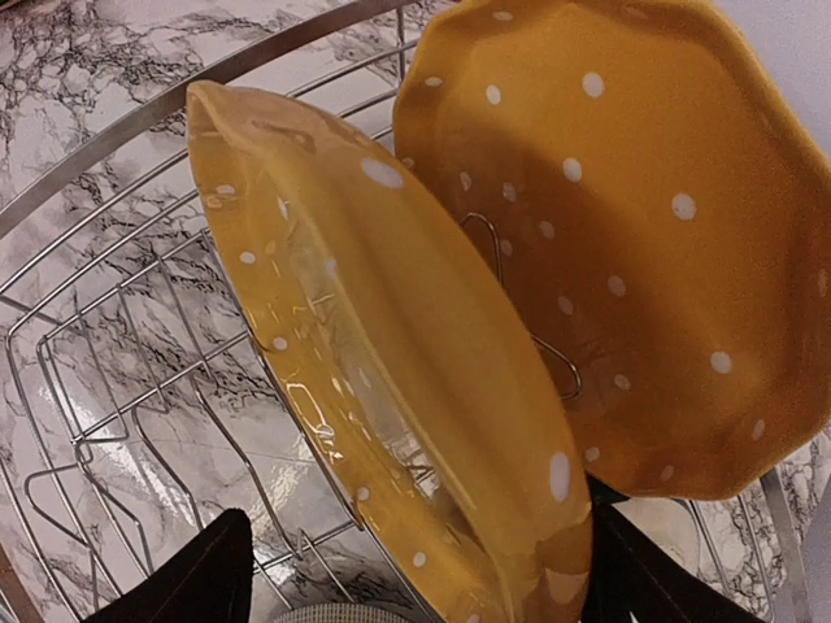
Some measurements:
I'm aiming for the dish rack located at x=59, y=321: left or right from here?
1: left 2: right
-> 1
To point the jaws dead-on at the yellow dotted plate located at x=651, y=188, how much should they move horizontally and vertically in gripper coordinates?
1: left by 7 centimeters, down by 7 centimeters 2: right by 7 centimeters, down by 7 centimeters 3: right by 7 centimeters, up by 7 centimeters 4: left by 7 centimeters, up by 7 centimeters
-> 3
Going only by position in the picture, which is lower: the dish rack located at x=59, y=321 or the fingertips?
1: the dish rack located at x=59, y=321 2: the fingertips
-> 2
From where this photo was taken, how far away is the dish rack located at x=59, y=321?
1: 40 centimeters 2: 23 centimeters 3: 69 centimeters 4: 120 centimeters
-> 2
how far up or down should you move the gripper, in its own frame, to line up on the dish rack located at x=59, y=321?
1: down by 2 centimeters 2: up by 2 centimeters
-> 1
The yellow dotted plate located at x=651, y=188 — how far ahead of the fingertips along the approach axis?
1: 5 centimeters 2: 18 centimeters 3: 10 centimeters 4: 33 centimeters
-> 1
